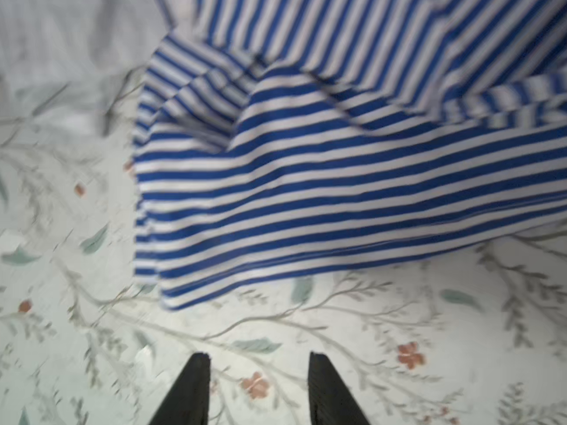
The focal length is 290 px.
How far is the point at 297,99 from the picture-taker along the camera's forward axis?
145mm

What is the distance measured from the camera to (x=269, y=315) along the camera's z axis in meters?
0.176

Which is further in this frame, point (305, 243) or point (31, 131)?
point (31, 131)

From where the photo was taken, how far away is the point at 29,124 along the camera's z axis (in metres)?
0.189

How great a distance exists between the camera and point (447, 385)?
16.9 centimetres

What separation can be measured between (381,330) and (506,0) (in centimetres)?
15.9

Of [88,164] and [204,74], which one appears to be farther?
[88,164]

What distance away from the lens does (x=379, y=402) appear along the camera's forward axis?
0.563 ft

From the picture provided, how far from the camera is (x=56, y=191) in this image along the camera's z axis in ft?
0.616

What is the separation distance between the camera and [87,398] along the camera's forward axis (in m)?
0.186

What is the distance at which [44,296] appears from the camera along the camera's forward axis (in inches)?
7.42

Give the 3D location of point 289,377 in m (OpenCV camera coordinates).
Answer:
(0.003, 0.090, 0.176)

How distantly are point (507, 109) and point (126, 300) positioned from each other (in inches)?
9.10

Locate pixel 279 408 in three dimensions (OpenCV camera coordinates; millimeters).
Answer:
(-3, 108, 176)

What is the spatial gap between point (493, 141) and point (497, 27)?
1.85 inches

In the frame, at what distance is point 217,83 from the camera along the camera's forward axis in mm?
157

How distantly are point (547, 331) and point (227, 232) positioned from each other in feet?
0.571

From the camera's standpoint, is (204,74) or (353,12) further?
(204,74)

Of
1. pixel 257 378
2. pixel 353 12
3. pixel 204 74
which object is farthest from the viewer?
pixel 257 378

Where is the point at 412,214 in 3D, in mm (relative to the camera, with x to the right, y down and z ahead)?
(67, 1, 163)

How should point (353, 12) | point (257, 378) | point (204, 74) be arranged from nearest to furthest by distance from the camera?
point (353, 12) < point (204, 74) < point (257, 378)

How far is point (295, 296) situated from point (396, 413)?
0.080 metres

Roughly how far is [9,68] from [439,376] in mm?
286
